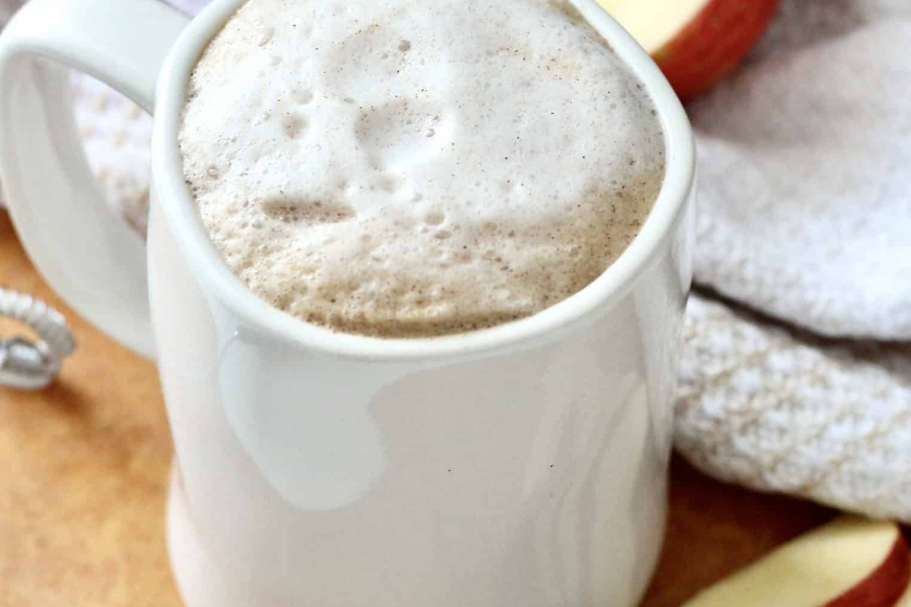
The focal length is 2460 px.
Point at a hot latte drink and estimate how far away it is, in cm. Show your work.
Location: (415, 142)
Opposite edges: (181, 124), (658, 160)
Span in the image = √((658 - 181)² + (160 - 124)²) = 478 px
Real span ≈ 8.3 cm
Distance from the camera = focal length × real span / span in the image = 2460 × 8.3 / 478 = 42.7 cm
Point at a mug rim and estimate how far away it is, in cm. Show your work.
Location: (414, 344)
Opposite edges: (152, 156), (689, 197)
Span in the image = √((689 - 152)² + (197 - 156)²) = 539 px
Real span ≈ 9.1 cm
Distance from the camera = focal length × real span / span in the image = 2460 × 9.1 / 539 = 41.5 cm
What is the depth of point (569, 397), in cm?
42.0
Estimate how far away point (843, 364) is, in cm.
52.3
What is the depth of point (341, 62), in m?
0.431
